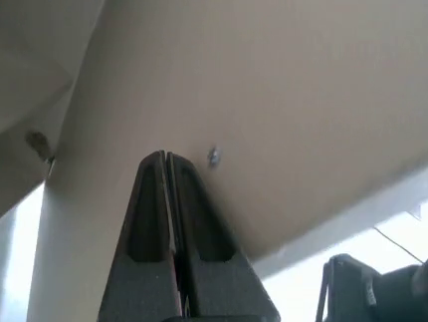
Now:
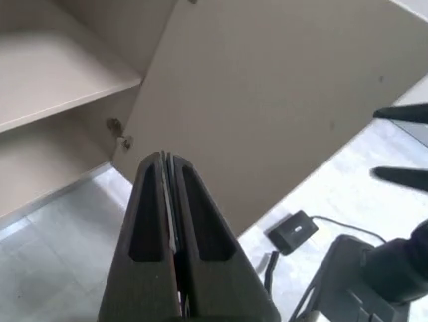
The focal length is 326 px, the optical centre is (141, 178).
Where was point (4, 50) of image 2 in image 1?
out of view
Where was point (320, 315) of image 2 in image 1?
out of view
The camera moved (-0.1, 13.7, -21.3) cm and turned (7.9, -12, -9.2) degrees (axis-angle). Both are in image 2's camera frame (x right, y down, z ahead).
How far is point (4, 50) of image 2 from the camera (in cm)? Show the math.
In image 1: out of view, so can't triangulate
Depth ≈ 61.9 cm
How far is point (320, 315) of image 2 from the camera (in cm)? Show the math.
In image 1: out of view, so can't triangulate
Depth ≈ 44.7 cm
